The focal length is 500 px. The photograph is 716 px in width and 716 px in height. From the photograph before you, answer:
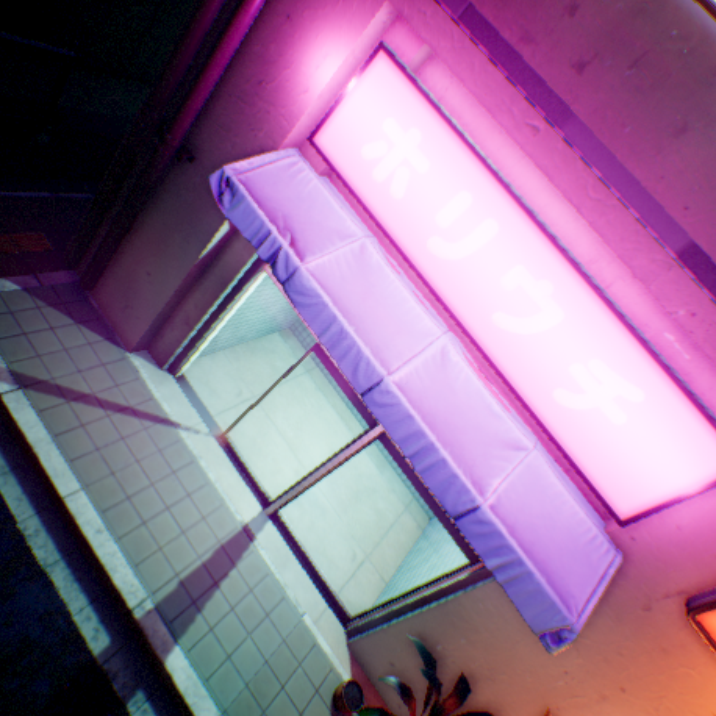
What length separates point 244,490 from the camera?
6990mm

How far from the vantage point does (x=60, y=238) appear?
7.30 meters

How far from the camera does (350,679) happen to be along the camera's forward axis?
6179mm

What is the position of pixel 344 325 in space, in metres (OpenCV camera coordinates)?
(-0.12, -0.30, 4.49)

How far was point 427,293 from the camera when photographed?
5.21 meters

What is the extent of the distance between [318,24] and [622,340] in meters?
3.89

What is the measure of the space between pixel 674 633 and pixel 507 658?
1.71 metres

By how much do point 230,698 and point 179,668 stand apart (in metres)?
0.65

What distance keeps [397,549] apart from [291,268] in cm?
554

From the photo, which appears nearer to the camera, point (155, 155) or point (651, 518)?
point (651, 518)

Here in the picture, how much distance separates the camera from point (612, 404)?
13.8 ft

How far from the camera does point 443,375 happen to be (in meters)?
4.79

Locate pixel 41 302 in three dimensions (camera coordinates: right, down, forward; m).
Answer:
(-4.17, -0.75, 6.51)

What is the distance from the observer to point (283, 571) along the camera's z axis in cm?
669

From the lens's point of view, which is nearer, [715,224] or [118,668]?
[715,224]

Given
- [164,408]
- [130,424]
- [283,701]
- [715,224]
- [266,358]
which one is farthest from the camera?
[266,358]

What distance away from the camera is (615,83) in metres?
3.54

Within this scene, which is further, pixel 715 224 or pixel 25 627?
pixel 25 627

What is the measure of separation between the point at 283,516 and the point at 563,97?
589 cm

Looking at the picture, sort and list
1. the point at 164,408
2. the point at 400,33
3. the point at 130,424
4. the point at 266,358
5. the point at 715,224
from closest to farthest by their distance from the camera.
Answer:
the point at 715,224, the point at 400,33, the point at 130,424, the point at 164,408, the point at 266,358

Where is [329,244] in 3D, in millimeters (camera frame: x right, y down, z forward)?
(-285, -1126, 4857)

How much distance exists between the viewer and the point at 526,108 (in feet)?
12.6

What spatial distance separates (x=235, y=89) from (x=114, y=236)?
7.70ft
